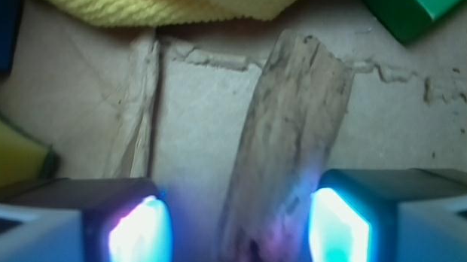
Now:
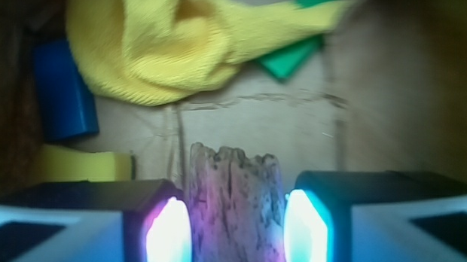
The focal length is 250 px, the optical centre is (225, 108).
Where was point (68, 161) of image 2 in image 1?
out of view
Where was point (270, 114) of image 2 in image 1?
[370, 110]
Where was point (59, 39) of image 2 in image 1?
out of view
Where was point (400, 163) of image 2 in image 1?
out of view
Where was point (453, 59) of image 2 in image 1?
out of view
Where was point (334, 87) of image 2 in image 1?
out of view
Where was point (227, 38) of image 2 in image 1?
out of view
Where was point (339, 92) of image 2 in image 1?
out of view
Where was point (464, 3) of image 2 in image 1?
out of view
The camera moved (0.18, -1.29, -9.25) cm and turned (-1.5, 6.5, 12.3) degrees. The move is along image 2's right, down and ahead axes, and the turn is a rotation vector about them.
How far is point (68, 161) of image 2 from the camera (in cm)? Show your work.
Match in image 1: out of view, so can't triangulate
Estimated depth: about 13.1 cm
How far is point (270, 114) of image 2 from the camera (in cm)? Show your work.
Match in image 1: (370, 110)
Lens distortion: small
Corrected for the turn = (370, 110) rotated by (1.5, -6.5, -12.3) degrees = (331, 77)
Disparity in x = 331 - 270 = 61 px
Pixels from centre = 331 - 225 = 106 px
Depth = (focal length * move right - pixels from centre * move ahead) / disparity = (250 * 0.18 - 106 * (-9.25)) / 61 = (45 - (-980.5)) / 61 = 1025.5 / 61 = 16.8 cm
